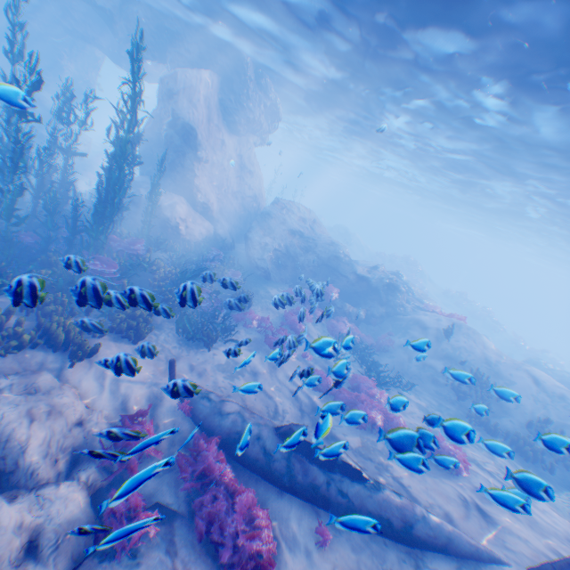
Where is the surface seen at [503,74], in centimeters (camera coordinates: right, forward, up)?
(759, 990, 732)

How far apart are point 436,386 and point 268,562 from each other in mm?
12658

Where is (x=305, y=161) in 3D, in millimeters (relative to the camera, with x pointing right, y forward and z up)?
(4631, 63062, 27294)

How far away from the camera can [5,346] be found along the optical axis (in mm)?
6547

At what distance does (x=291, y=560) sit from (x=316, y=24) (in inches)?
681

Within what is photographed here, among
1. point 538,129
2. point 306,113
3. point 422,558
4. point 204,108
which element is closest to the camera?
point 422,558

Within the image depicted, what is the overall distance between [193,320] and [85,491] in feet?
21.8

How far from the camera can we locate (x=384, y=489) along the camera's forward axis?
6582 mm

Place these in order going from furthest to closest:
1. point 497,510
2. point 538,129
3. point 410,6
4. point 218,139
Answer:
point 218,139 > point 538,129 > point 410,6 > point 497,510

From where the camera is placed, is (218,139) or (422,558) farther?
(218,139)

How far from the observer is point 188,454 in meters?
6.82

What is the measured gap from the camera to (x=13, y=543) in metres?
4.31

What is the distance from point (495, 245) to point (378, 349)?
61004 mm

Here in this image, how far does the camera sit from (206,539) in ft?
17.7

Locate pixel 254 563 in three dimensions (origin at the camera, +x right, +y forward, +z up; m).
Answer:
(-0.55, 5.11, -4.99)

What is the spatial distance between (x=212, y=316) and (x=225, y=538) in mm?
7945

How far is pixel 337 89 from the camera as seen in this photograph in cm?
1728

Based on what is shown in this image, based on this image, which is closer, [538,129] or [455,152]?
[538,129]

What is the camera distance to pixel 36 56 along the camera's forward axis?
21766 millimetres

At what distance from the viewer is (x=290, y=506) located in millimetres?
6410

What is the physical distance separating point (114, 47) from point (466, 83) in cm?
2408

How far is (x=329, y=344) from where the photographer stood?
19.5ft
